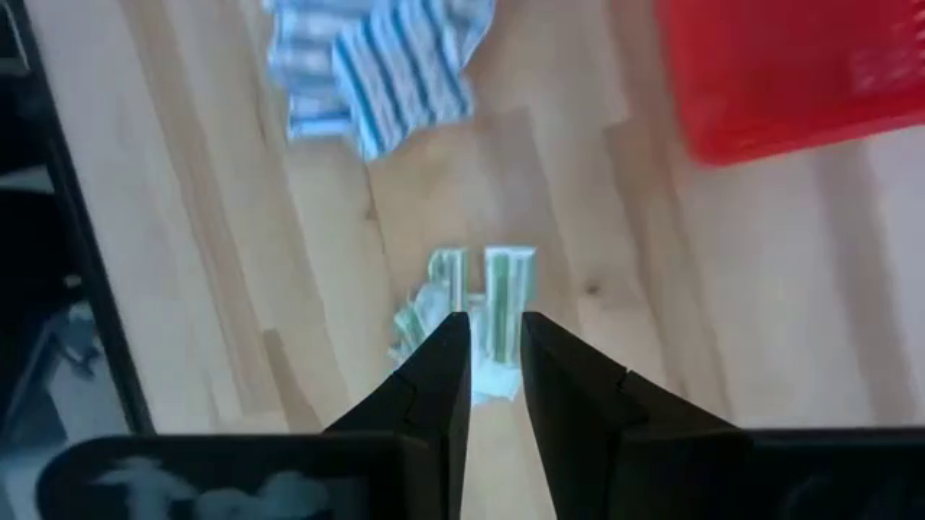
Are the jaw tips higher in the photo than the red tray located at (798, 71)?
no
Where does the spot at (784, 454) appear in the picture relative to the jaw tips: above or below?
below
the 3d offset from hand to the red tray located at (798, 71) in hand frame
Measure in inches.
right by 5.1 inches, up by 2.4 inches and forward by 4.5 inches
